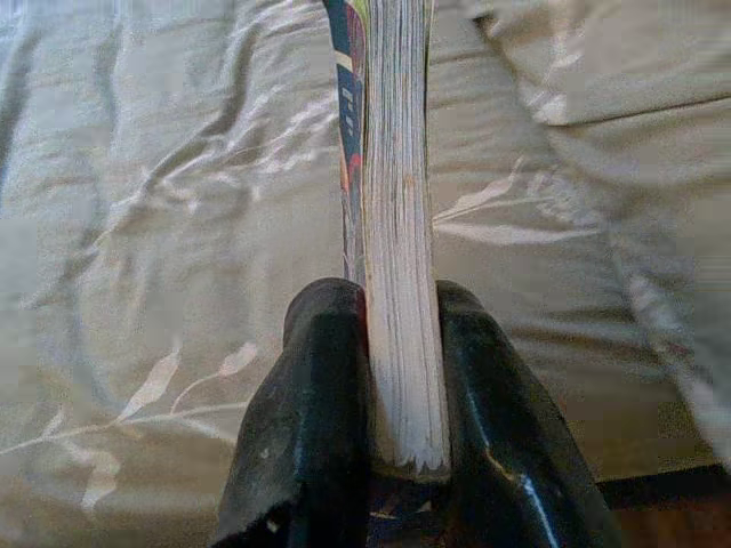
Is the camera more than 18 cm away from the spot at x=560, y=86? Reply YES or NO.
YES
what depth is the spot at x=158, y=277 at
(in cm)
36.6 cm
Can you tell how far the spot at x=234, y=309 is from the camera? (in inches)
13.4 in
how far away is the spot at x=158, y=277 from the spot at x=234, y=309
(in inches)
3.0 in
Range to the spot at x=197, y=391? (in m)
0.319 m
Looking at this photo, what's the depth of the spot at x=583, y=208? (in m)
0.327 m
